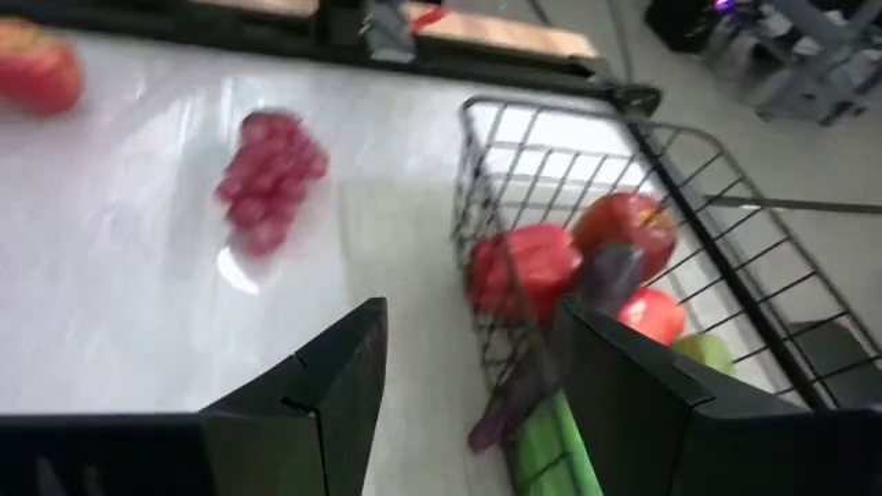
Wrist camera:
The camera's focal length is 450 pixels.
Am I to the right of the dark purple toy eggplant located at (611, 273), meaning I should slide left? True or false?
False.
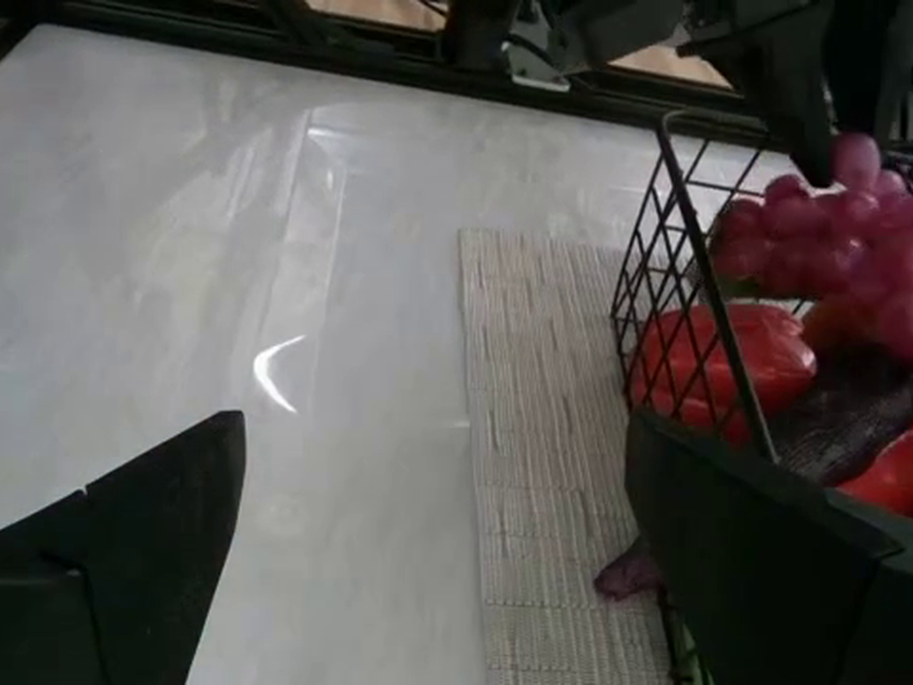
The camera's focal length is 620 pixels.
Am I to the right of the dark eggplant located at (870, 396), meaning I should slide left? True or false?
False.
